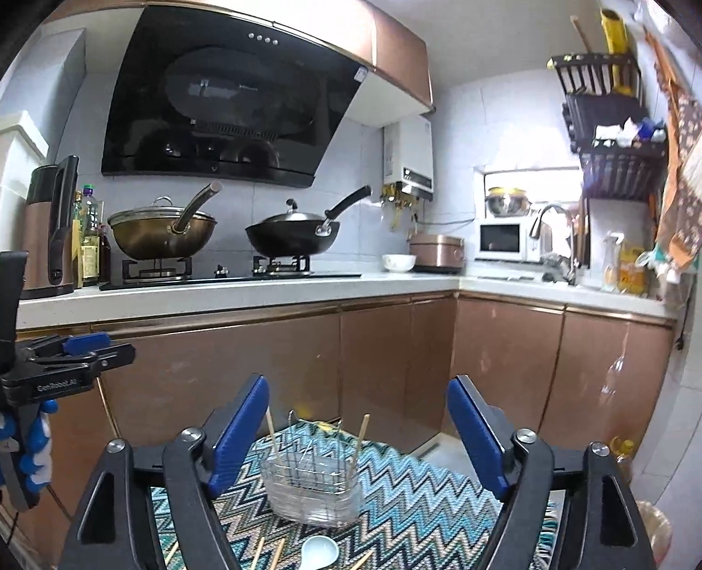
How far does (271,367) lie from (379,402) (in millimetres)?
410

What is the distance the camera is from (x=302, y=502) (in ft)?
0.998

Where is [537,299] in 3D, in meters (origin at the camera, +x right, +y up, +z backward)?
(0.652, -0.042, -0.838)

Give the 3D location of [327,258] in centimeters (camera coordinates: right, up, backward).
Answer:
(-11.1, 12.8, -135.7)

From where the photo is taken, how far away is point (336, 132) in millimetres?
1343

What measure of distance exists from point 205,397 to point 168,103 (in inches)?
32.65

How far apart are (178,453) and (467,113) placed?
2.048 m

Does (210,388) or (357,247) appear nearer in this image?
(210,388)

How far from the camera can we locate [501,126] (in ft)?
4.459

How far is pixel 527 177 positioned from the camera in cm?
131.7

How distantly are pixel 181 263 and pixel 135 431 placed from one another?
491 mm

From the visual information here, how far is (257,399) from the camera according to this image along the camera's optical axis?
108 mm

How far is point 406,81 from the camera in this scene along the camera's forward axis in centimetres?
103.7

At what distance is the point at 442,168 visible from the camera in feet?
5.560

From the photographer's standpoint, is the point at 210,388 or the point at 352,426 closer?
the point at 210,388

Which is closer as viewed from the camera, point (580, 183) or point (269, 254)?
point (269, 254)

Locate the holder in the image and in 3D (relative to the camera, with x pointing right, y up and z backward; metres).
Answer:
(312, 488), at (-0.055, -0.275, -0.312)

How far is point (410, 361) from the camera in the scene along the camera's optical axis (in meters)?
0.918
